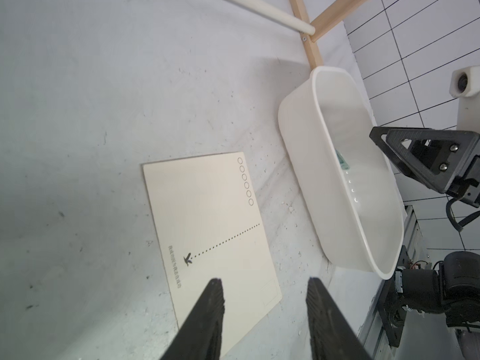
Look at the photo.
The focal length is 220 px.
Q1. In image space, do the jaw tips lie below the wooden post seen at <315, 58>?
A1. yes

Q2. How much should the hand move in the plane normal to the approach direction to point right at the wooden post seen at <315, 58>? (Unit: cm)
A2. 9.7 cm to the right, 5.9 cm up

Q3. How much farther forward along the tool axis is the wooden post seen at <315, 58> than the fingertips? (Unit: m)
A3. 0.354 m

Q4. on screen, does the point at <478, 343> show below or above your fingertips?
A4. below

